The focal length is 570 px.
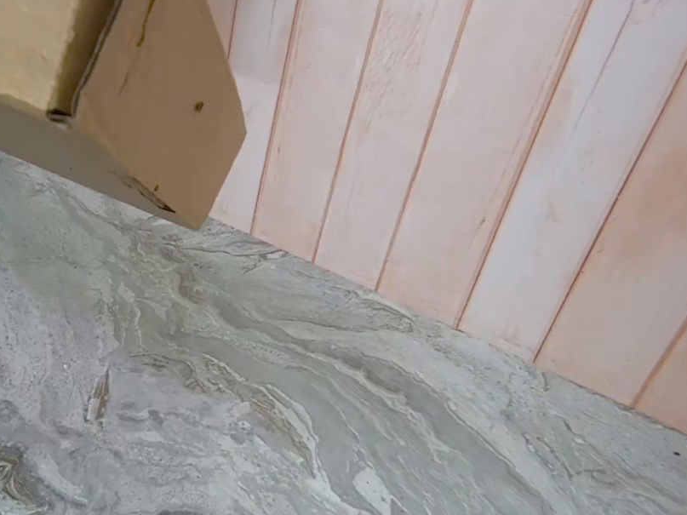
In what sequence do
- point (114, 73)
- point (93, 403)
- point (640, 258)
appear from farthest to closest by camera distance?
point (640, 258), point (93, 403), point (114, 73)

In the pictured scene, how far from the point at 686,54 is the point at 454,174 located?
0.504 ft

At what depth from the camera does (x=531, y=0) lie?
480 mm

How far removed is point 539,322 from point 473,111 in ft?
0.554

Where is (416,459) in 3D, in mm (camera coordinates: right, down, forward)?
(44, 125, 394)

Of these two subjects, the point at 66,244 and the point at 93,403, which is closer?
the point at 93,403

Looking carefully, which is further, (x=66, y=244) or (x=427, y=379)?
(x=66, y=244)

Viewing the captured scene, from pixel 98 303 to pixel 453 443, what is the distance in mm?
289

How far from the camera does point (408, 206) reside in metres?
0.550

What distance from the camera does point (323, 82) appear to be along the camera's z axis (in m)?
0.556

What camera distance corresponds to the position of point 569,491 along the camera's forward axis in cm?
40.7

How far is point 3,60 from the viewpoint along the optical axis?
11.4 centimetres

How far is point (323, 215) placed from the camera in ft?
1.924

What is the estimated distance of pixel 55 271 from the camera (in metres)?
0.470

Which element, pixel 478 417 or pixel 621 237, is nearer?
pixel 478 417

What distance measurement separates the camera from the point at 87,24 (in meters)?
0.118

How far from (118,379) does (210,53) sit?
26.5cm

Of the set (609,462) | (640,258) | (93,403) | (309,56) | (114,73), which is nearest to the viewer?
(114,73)

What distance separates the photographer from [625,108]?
1.552ft

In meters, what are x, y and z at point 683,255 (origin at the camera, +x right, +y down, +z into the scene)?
(0.223, 0.003, 0.481)

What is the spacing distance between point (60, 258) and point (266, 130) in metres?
0.237

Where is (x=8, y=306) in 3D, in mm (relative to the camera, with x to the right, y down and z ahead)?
(-270, 35, 413)

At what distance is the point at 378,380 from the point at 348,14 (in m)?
0.292
